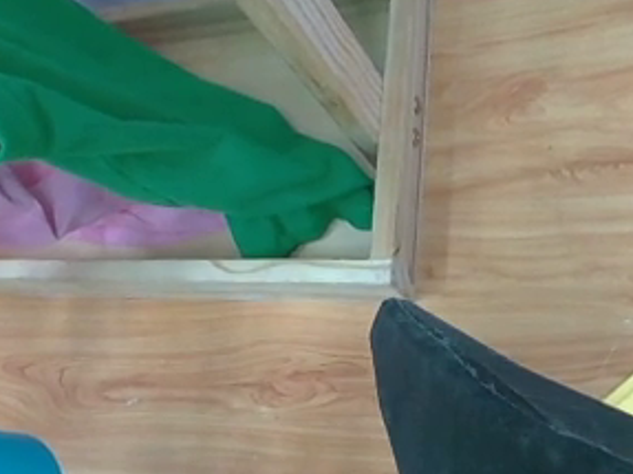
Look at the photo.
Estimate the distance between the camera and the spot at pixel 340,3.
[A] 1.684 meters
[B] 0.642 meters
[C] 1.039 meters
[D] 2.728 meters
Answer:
B
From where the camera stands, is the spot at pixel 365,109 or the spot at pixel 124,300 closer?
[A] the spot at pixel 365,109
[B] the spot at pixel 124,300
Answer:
A
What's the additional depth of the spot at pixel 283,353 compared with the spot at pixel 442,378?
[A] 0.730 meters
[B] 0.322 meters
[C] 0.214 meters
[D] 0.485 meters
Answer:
D
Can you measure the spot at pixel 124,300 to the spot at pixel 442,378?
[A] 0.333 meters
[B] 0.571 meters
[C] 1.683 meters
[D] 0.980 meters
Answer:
B
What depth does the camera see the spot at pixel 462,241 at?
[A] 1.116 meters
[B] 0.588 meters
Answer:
B
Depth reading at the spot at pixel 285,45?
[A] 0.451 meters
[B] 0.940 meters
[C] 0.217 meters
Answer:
A
